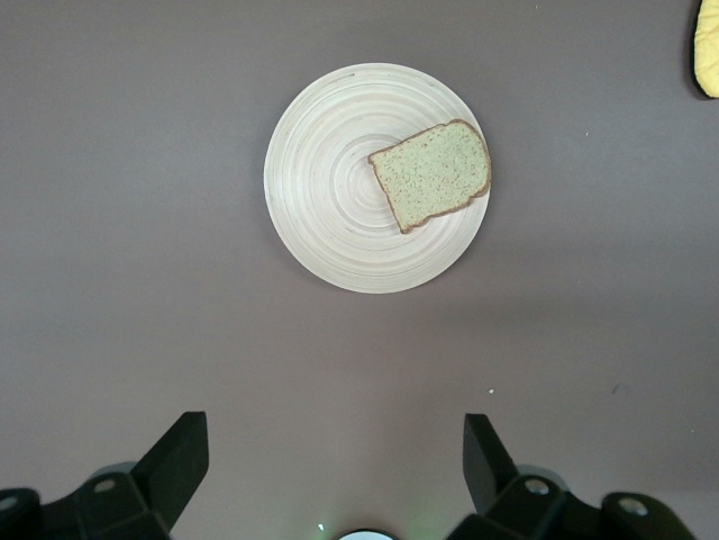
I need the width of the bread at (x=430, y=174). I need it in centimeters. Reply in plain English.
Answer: I'd say 14.2cm.
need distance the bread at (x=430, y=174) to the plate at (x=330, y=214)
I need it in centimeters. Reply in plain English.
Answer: Close to 14.9cm.
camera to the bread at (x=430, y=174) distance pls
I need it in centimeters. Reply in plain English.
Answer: Somewhere near 57.6cm.
